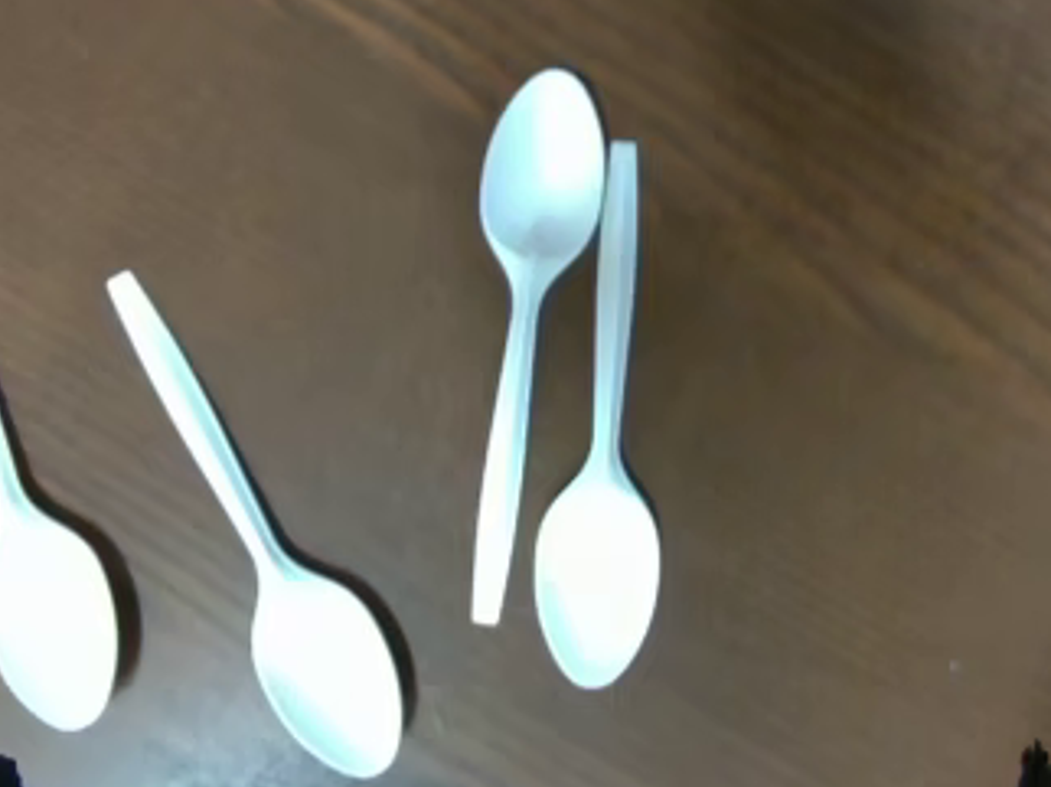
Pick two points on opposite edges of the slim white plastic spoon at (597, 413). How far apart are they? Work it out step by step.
Real span ≈ 13.6 cm
Edge pixels: (597, 243), (597, 687)
Span in the image = 687 - 243 = 444 px
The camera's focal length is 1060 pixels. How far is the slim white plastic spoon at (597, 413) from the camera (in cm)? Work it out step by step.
Distance from the camera = focal length × real span / span in the image = 1060 × 13.6 / 444 = 32.5 cm
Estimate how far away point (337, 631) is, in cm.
31.3
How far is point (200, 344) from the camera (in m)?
0.326
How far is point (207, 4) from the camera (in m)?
0.334
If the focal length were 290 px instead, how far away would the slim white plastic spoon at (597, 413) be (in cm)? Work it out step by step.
Distance from the camera = focal length × real span / span in the image = 290 × 13.6 / 444 = 8.9 cm
